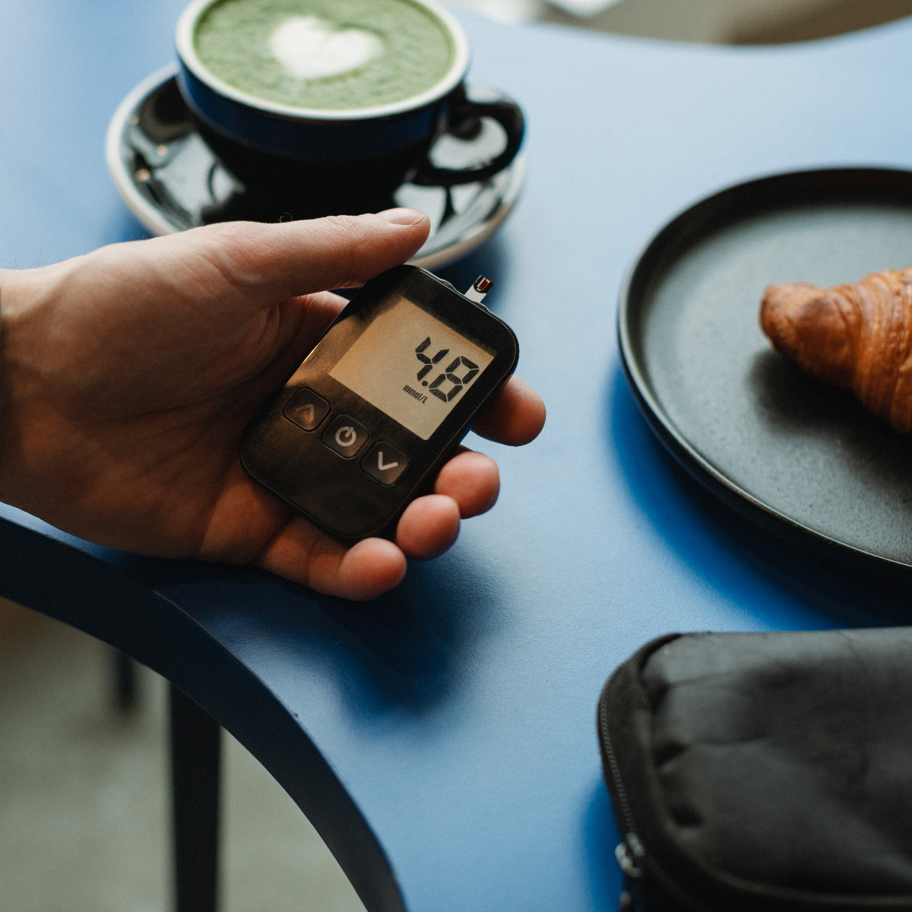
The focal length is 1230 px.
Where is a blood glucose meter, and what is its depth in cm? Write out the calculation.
Location: (381, 402)
Opposite edges: (288, 503), (488, 282)
Size in pixels = √((488 − 288)² + (503 − 282)²) = 298 px
Physical size ≈ 7.7 cm
Depth = focal length × physical size / size in pixels = 1230 × 7.7 / 298 = 31.8 cm
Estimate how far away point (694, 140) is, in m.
0.456
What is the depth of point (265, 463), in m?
0.317
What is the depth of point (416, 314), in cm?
32.6
